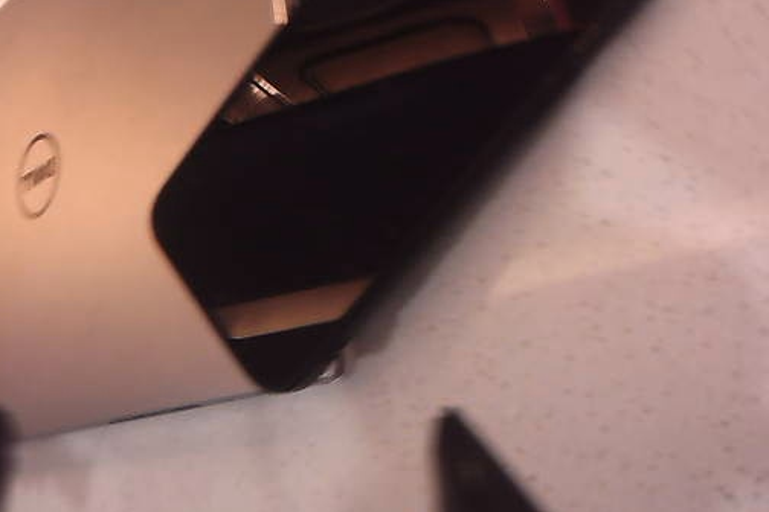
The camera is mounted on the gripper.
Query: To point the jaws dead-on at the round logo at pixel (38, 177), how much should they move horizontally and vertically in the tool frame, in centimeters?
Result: Left by 11 centimeters and down by 9 centimeters.
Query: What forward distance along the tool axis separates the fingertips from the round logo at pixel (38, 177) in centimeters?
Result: 21 centimeters.
